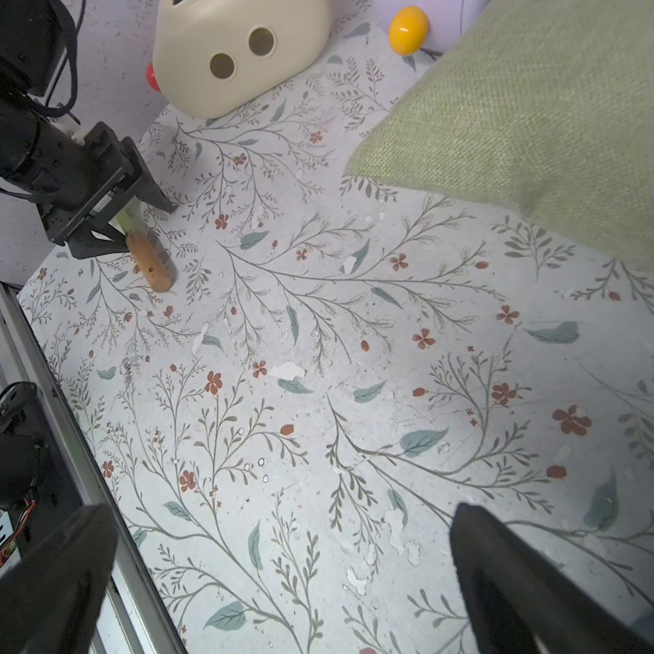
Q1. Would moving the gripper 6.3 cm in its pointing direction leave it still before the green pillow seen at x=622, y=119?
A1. Yes

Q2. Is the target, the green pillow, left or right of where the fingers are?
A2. right

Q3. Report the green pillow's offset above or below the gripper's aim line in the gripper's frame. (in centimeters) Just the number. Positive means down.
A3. -9.0

